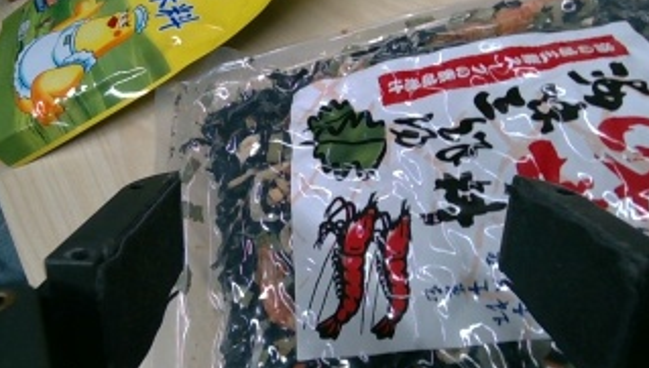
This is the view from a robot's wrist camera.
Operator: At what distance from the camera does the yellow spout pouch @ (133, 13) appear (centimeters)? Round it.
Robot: 21 cm
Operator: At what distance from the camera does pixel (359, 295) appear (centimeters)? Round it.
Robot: 13 cm
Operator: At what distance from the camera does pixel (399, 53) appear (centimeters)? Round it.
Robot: 17 cm
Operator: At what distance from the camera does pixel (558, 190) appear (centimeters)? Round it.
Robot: 9 cm
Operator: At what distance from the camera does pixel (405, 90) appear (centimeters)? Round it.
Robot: 16 cm
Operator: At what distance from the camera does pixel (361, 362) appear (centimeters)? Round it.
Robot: 12 cm
